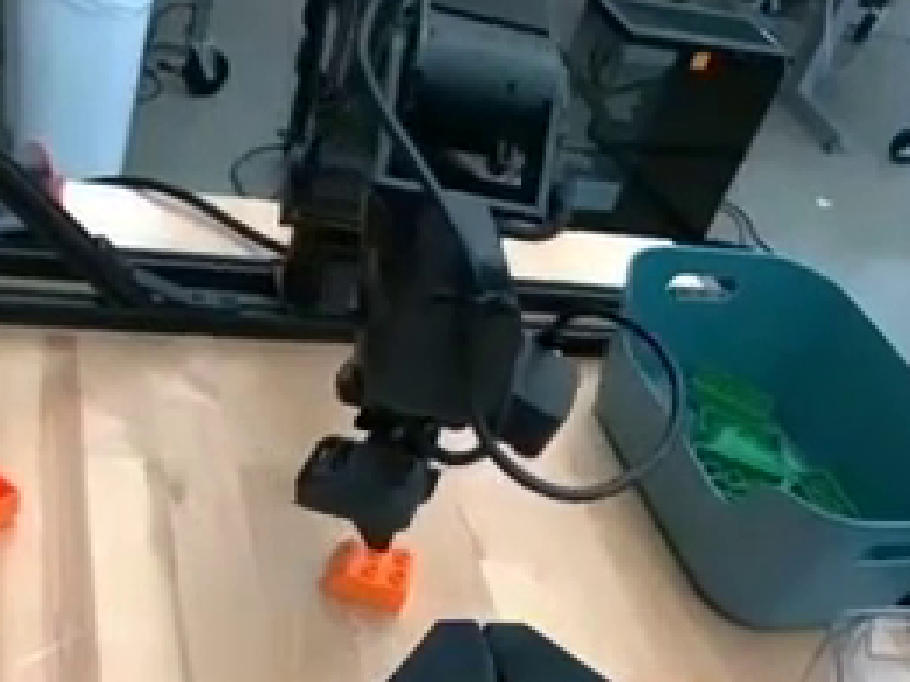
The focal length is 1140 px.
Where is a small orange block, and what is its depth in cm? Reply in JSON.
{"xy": [369, 575], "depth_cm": 64.8}
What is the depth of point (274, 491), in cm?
70.3
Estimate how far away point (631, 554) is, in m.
0.742
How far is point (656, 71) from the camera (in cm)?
248.3
